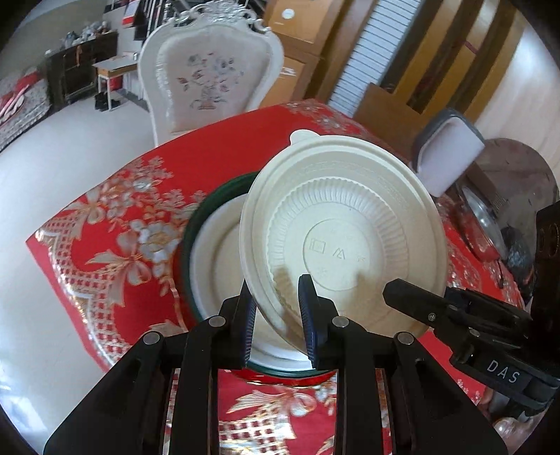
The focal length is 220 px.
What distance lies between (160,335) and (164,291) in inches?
5.38

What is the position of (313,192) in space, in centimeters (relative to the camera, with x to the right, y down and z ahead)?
(2.4, -2.5, 15.6)

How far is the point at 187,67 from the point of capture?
496 mm

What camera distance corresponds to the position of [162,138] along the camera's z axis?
0.642 metres

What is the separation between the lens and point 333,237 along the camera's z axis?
6.33 inches

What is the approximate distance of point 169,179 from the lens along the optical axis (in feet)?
0.866

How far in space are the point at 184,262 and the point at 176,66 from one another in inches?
26.11

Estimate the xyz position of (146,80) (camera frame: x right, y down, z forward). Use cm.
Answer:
(-39.2, -43.9, 44.5)

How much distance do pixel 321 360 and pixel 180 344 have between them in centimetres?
5.2

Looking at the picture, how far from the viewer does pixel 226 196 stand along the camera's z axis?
175 mm

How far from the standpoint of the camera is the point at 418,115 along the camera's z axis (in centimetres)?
79.5

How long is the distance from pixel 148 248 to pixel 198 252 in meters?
0.102

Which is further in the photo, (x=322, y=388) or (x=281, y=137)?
(x=281, y=137)

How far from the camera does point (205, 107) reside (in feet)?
2.115

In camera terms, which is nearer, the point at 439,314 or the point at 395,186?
the point at 439,314

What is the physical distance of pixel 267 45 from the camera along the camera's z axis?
1.801ft

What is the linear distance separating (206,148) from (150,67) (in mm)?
437

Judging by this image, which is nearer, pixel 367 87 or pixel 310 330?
pixel 310 330

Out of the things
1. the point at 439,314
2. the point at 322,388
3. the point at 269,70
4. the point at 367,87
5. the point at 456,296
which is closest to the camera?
the point at 439,314

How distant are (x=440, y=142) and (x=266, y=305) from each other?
1.823 feet

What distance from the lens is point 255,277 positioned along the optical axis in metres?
0.099

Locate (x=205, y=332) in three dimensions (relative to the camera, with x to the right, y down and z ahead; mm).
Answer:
(-27, 39, 70)

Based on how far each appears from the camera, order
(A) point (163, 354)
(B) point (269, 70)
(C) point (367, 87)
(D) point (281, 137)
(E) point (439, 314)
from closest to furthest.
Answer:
1. (A) point (163, 354)
2. (E) point (439, 314)
3. (D) point (281, 137)
4. (B) point (269, 70)
5. (C) point (367, 87)
